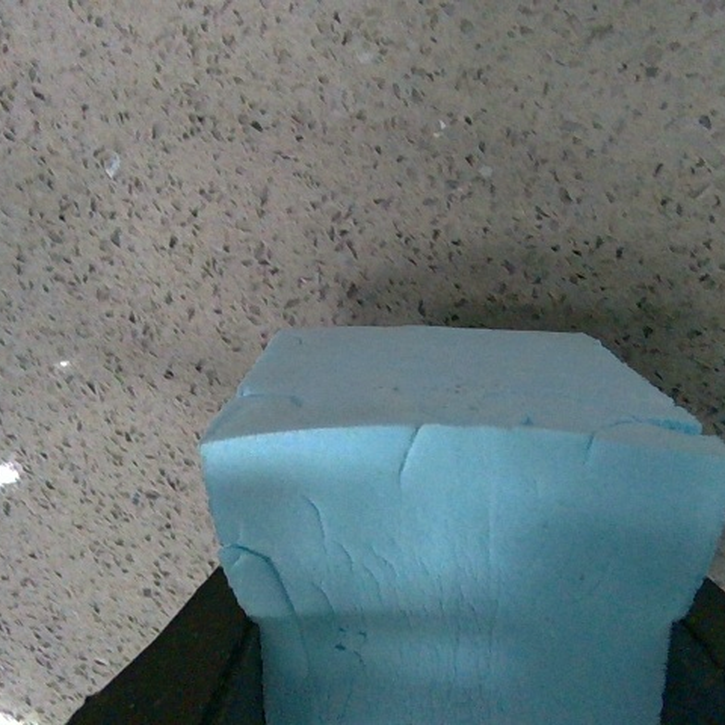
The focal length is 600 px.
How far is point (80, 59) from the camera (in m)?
0.140
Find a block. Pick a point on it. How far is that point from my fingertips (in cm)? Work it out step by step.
Where the fingertips would meet: at (424, 505), depth ≈ 10.0 cm
Block: at (472, 520), depth ≈ 6.7 cm
Forward = object depth − fingertip depth = 6.7 − 10.0 = -3.3 cm
Right of the fingertips ≈ 0.3 cm
Down from the fingertips ≈ -0.6 cm
Straight-line distance = √(forward² + right² + down²) = √((-3.3)² + 0.3² + (-0.6)²) = 3.4 cm
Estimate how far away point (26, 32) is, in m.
0.142
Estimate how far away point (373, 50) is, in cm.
12.8
